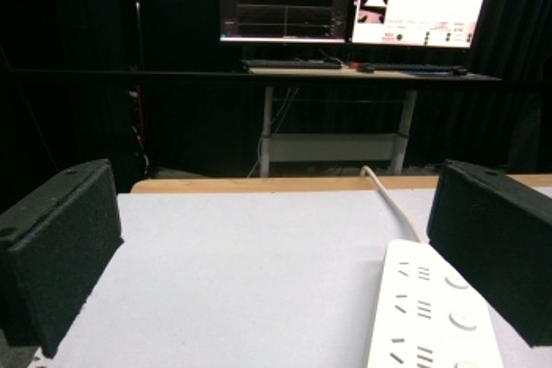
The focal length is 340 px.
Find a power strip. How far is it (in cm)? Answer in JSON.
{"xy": [433, 335], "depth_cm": 20.6}
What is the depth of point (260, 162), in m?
1.958
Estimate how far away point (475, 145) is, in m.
2.369
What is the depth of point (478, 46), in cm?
197.8
